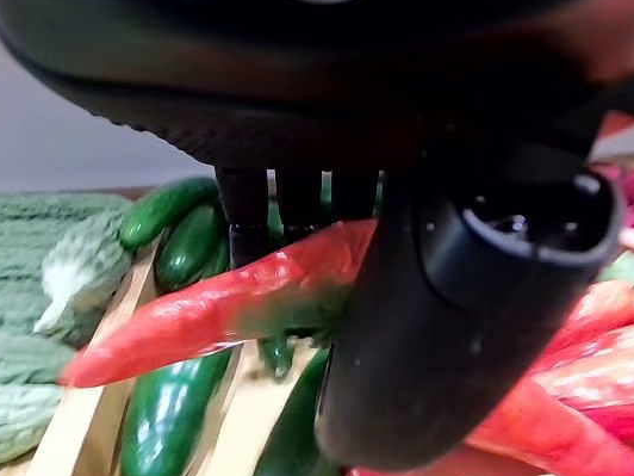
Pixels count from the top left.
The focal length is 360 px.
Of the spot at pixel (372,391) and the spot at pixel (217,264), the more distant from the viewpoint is the spot at pixel (217,264).
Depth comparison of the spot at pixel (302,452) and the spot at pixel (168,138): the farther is the spot at pixel (302,452).
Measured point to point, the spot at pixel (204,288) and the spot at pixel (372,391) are 52 mm apart.
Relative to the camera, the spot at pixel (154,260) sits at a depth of 247 mm.
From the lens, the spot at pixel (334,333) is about 89 mm away.
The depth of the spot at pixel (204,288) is 95 mm.
